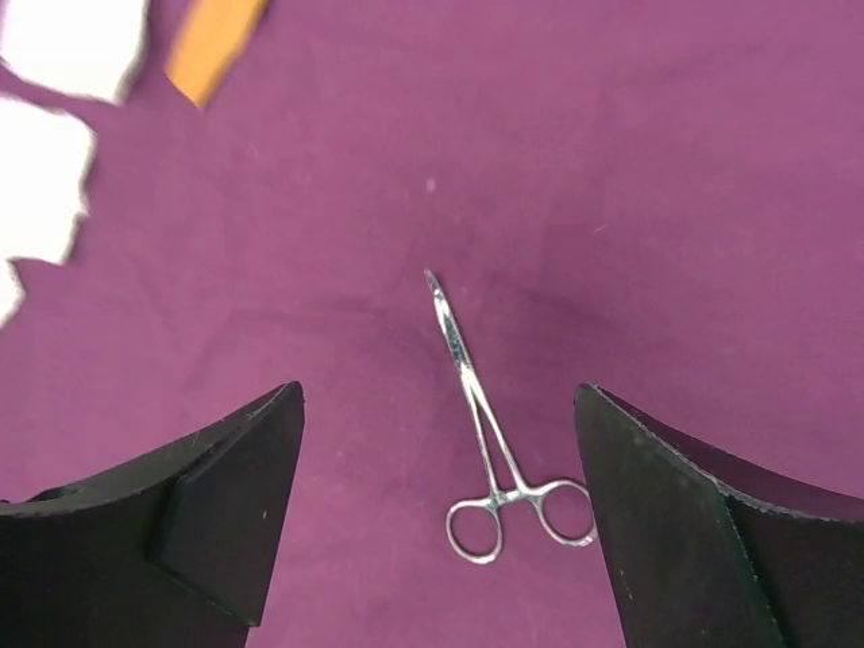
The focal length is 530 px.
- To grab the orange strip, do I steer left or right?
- Left.
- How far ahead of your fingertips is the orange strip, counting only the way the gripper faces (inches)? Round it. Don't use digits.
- Six inches.
